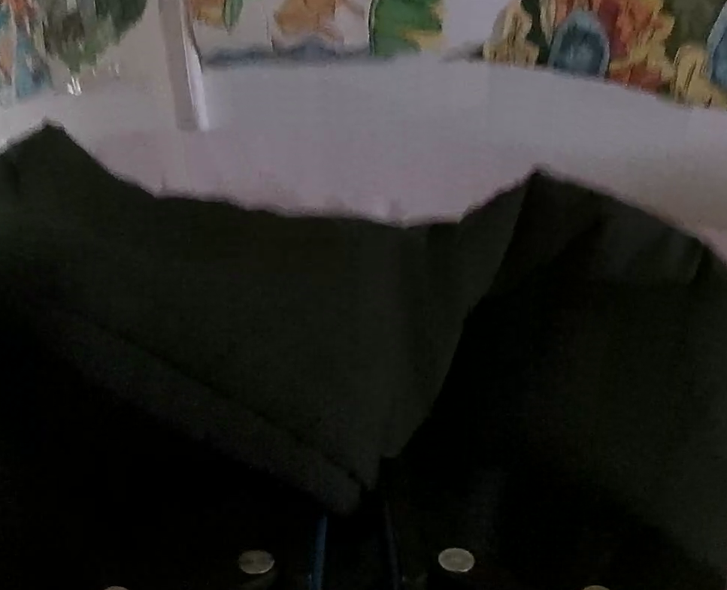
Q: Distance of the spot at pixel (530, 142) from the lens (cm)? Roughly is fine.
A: About 36 cm from the camera.
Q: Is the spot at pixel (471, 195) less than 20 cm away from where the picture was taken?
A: Nope.
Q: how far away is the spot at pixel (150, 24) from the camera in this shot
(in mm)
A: 419 mm or so.
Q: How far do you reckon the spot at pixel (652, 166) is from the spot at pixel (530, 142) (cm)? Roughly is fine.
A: They're about 11 cm apart.
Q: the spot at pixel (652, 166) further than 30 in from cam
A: Nope.
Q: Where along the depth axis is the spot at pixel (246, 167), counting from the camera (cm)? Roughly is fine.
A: It's 33 cm away.
